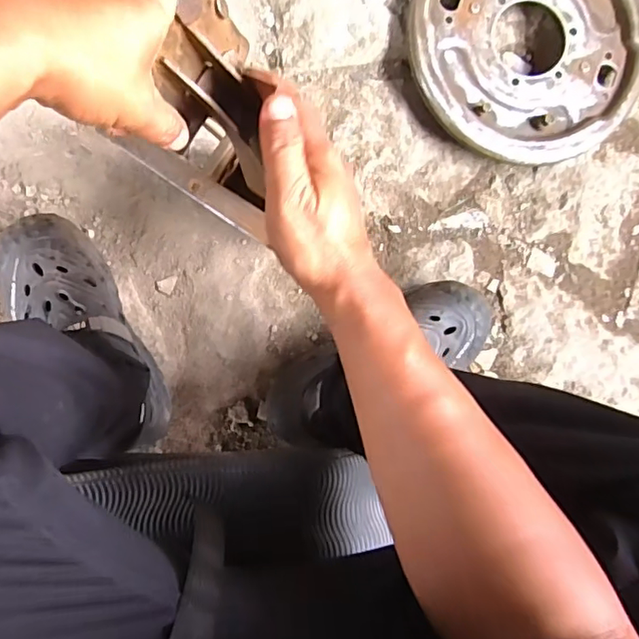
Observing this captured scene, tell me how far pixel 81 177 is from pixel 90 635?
1.622ft

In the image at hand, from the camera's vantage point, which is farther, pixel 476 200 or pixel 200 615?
pixel 476 200

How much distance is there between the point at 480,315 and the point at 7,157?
0.57 m

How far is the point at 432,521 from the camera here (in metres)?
0.29

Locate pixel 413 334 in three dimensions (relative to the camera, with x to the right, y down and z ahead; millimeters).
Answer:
(51, 8, 320)

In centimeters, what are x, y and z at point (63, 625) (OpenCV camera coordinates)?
(-12.3, 14.5, 24.3)

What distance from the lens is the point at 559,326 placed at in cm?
73.1

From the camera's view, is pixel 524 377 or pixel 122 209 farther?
pixel 524 377

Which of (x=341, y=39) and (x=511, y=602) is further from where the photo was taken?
(x=341, y=39)

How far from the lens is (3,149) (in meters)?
0.57

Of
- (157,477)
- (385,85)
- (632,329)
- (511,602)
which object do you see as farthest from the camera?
(632,329)

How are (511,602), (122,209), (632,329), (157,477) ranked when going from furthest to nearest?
1. (632,329)
2. (122,209)
3. (157,477)
4. (511,602)

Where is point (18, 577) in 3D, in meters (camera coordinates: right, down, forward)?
(-0.137, 0.117, 0.229)

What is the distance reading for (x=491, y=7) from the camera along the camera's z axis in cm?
67.1

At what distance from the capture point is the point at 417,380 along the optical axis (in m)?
0.31

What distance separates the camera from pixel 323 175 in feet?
0.99

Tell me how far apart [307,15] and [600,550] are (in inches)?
23.47

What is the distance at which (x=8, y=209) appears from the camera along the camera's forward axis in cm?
56.7

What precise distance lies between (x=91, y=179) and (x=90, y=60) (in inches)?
16.33

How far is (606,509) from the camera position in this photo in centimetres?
33.7

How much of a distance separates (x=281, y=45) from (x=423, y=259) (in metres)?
0.31

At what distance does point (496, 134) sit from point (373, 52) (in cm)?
17.7

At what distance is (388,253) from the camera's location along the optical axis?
68.8 centimetres
